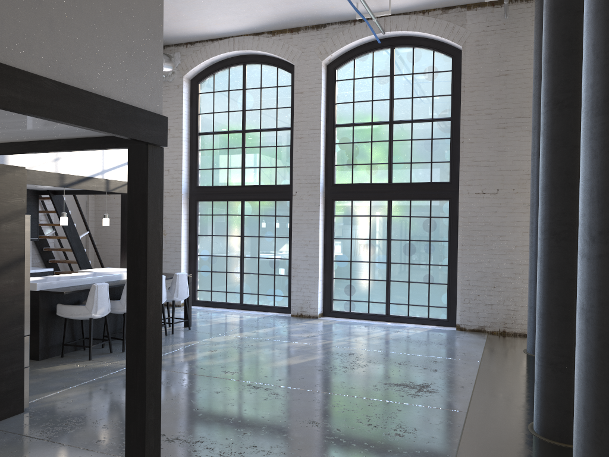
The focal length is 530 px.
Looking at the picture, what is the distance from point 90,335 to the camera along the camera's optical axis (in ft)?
21.5

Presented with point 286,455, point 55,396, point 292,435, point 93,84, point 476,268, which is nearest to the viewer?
point 93,84

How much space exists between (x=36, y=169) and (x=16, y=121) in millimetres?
4416

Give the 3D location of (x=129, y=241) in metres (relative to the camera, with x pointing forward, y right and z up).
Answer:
(3.32, -1.10, -0.03)

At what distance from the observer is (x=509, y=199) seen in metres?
8.52

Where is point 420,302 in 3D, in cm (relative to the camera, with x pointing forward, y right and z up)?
(939, 207, -117)

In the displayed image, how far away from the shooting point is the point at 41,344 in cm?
650

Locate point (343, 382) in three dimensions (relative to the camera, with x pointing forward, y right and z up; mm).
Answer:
(5777, 427, -1595)

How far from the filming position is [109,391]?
5.33 m

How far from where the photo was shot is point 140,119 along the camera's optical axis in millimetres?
3167

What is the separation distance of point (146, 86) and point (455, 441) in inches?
138

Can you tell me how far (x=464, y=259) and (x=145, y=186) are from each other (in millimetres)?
6652

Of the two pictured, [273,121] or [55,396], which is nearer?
[55,396]

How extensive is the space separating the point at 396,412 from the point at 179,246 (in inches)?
279

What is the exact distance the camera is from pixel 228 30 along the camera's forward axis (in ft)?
33.0

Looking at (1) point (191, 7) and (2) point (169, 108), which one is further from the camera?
(2) point (169, 108)

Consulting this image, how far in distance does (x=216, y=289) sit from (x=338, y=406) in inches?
250

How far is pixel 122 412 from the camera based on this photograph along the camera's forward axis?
476 centimetres

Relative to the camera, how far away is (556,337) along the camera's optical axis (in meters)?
4.23

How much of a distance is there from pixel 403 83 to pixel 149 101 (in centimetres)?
702

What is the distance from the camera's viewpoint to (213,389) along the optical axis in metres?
5.46

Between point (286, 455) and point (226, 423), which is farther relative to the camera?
point (226, 423)

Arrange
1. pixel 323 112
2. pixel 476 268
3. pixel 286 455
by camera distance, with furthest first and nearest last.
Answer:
pixel 323 112 → pixel 476 268 → pixel 286 455
